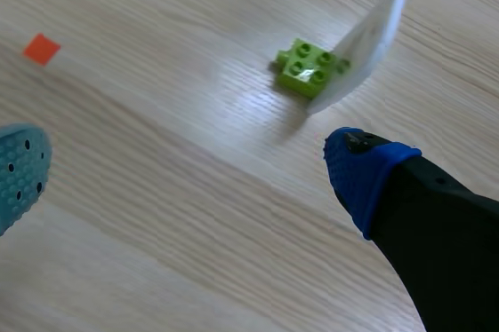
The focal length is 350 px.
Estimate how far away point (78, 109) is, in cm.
24.8
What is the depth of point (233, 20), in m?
0.282
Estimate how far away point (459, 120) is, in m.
0.296
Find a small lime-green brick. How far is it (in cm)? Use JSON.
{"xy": [306, 66], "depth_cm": 26.0}
